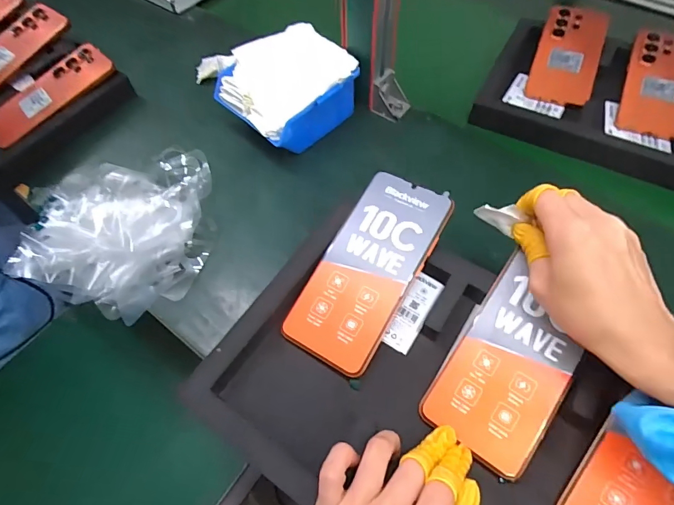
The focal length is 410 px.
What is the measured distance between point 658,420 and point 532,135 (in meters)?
0.36

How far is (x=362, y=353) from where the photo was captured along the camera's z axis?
0.32 metres

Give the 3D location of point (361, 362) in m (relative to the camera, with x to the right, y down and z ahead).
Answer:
(0.019, 0.085, 0.315)

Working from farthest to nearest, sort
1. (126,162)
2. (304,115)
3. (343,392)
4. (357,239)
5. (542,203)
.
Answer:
(126,162) > (304,115) > (357,239) > (343,392) > (542,203)

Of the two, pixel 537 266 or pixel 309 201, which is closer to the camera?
pixel 537 266

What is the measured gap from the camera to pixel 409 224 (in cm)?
34.7

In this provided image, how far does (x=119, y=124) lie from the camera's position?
54.1 cm

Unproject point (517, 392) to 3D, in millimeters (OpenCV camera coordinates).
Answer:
(129, 101, 293)

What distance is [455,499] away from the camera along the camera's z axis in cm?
24.1

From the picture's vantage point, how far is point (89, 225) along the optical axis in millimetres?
432

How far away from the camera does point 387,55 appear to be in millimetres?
479

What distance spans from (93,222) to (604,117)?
0.61 m

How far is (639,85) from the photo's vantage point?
50.0 centimetres

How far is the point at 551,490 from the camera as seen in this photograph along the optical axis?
0.903ft

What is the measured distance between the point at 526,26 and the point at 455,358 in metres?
0.51

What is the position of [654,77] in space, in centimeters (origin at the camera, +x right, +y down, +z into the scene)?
(39.0, -21.5, 50.3)

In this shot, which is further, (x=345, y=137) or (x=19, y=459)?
(x=19, y=459)

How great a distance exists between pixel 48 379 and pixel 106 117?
0.43 meters

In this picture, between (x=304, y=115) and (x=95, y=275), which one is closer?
(x=95, y=275)

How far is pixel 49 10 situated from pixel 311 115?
0.42 m

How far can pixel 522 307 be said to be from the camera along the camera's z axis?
1.023ft

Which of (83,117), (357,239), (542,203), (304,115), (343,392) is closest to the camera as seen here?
(542,203)

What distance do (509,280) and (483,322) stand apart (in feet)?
0.13
